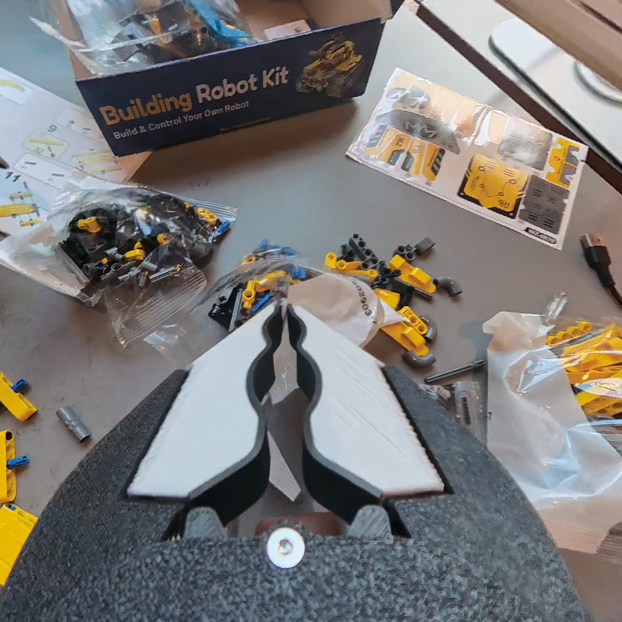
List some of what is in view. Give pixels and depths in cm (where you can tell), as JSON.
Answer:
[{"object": "clear plastic bag", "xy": [341, 305]}, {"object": "sticker sheet", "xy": [467, 154], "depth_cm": 31.3}, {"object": "USB cable", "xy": [601, 263]}, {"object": "blue kit box", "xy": [220, 95], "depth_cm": 25.9}]

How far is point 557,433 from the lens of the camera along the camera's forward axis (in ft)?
0.622

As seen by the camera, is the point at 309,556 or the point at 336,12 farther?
the point at 336,12

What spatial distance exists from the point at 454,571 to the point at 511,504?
0.022m

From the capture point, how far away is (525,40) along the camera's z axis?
38.2cm

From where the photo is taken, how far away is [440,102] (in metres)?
0.335

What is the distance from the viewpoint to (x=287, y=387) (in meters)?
0.167

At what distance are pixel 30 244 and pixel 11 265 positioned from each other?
0.047 feet

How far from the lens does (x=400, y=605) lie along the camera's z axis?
0.043 meters

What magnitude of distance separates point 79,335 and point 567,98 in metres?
0.477

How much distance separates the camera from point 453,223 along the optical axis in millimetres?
280

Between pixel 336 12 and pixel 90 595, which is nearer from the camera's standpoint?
pixel 90 595

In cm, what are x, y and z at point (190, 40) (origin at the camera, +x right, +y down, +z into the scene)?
(-9.6, -20.9, 27.0)

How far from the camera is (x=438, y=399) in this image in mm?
208

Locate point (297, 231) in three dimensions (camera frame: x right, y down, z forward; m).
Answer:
(-0.012, -0.059, 0.259)

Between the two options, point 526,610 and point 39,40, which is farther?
point 39,40

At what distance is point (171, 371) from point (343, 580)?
0.185 m

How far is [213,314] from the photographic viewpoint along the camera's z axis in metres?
0.209
